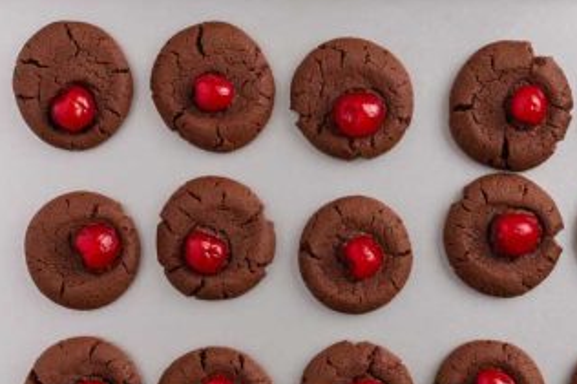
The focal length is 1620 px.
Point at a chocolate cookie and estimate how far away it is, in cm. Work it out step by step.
Position in the image: (510, 106)
Endpoints: (506, 169), (514, 41)
Size in the image = √((514 - 506)² + (169 - 41)²) = 128 px
Real size ≈ 5.3 cm
Depth = focal length · real size / size in the image = 1620 · 5.3 / 128 = 67.1 cm
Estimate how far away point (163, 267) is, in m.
0.674
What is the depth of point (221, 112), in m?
0.670
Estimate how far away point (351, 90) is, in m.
0.668
